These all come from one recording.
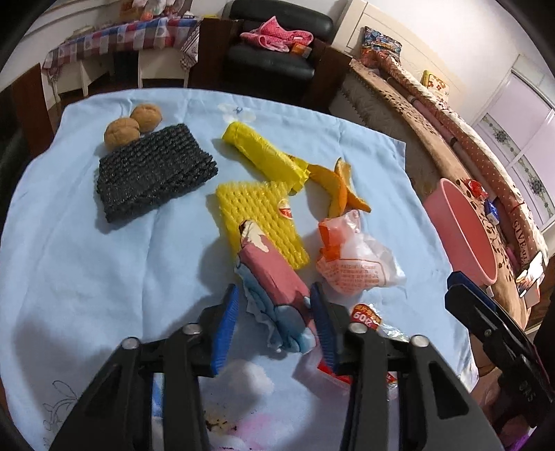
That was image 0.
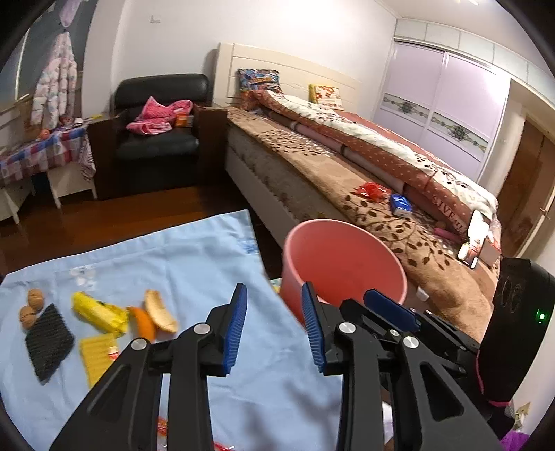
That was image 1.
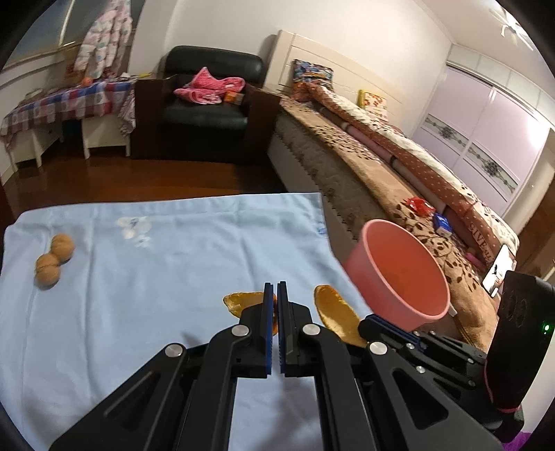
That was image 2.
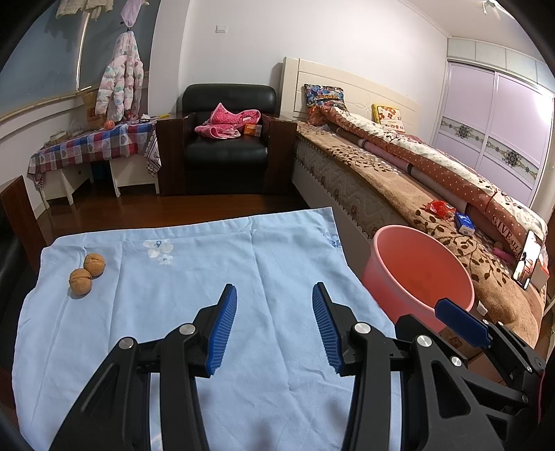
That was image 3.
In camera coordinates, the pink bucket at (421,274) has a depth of 39 cm.
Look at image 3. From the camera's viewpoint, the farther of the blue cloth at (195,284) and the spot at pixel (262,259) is the spot at pixel (262,259).
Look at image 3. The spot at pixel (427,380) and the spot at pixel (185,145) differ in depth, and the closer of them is the spot at pixel (427,380).
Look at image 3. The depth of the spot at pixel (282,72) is 152 cm.
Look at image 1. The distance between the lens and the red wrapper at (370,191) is 57 cm.
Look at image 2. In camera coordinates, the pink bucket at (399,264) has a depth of 43 cm.
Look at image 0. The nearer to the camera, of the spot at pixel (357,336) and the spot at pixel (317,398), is the spot at pixel (357,336).
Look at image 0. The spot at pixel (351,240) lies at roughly 14 cm from the camera.
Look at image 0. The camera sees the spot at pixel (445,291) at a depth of 20 cm.
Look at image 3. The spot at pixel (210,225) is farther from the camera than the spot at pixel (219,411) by 20 cm.
